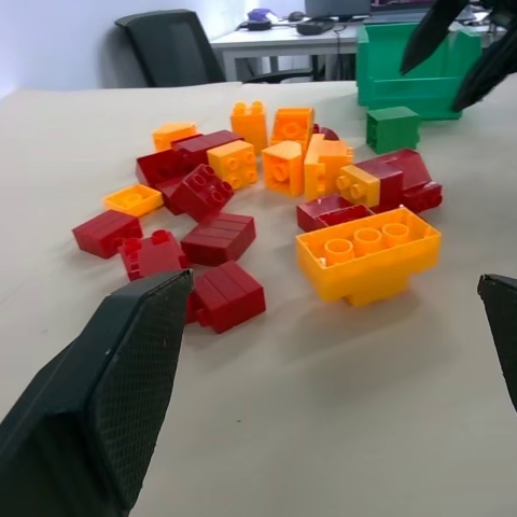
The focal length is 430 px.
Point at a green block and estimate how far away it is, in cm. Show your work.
Location: (391, 126)
Endpoints: (367, 130), (417, 130)
Size in pixels = 417 - 367 = 50 px
Real size ≈ 4.5 cm
Distance = focal length × real size / size in pixels = 430 × 4.5 / 50 = 38.7 cm
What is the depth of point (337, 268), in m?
0.190
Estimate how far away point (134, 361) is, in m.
0.068
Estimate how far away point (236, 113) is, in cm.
40.2
